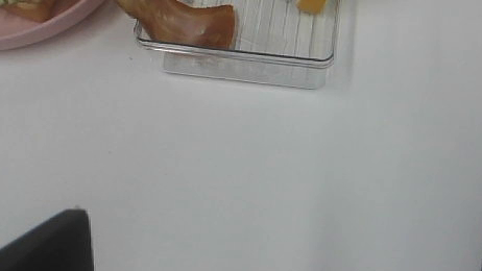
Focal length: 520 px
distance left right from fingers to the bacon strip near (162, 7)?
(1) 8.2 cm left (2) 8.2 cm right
(1) 8.2 cm left
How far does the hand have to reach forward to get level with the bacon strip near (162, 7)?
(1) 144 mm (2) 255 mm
(2) 255 mm
